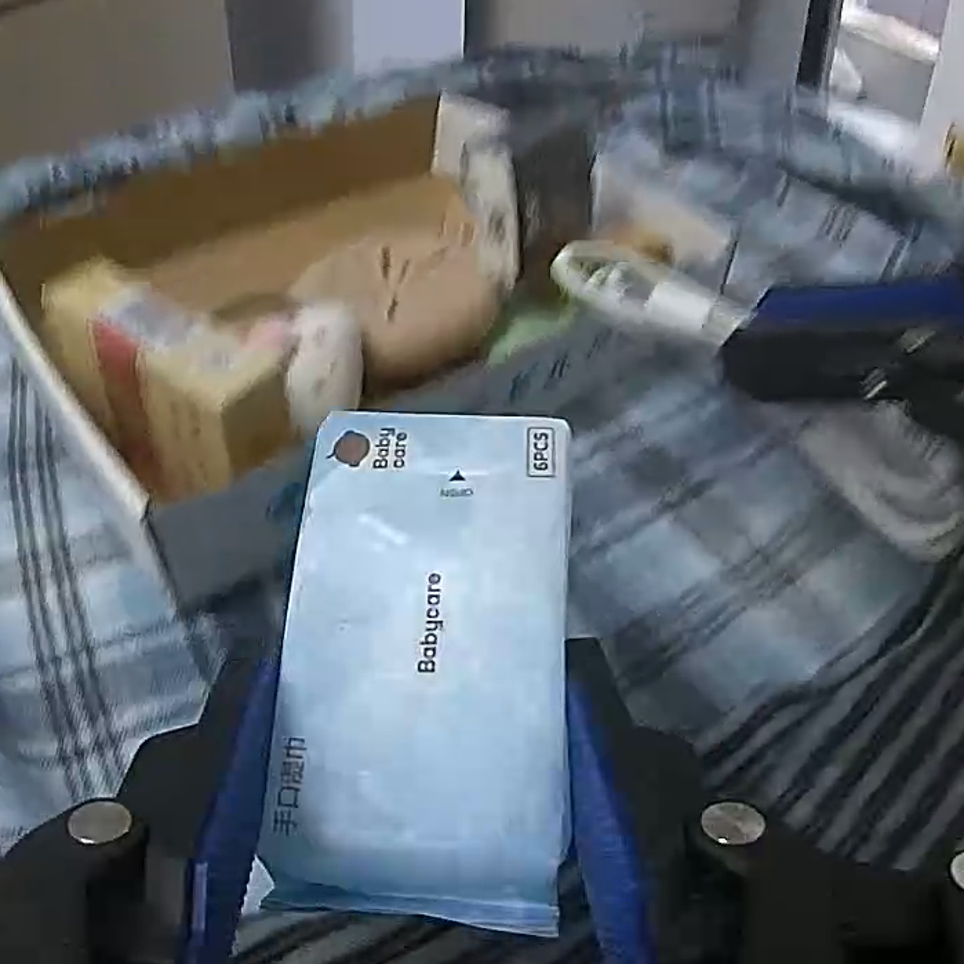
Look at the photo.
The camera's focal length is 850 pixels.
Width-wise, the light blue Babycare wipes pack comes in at 4.0cm.
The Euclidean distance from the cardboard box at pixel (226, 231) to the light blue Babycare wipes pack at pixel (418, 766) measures 31.2cm.
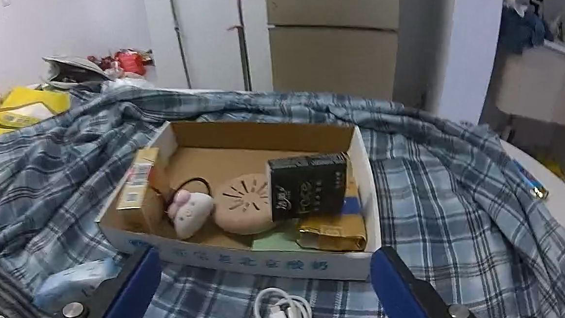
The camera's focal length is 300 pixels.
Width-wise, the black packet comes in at 6.2cm.
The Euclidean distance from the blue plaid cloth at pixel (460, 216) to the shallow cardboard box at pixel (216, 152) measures 30.0cm.
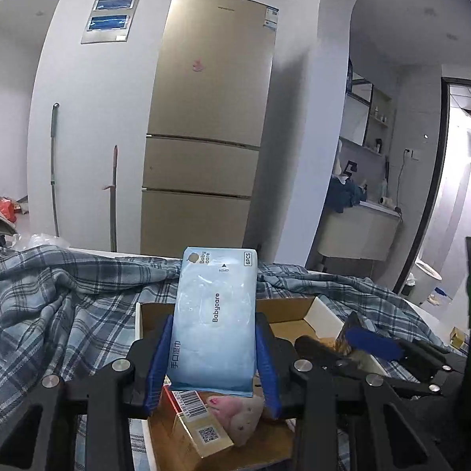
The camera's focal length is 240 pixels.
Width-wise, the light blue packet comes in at 3.8cm.
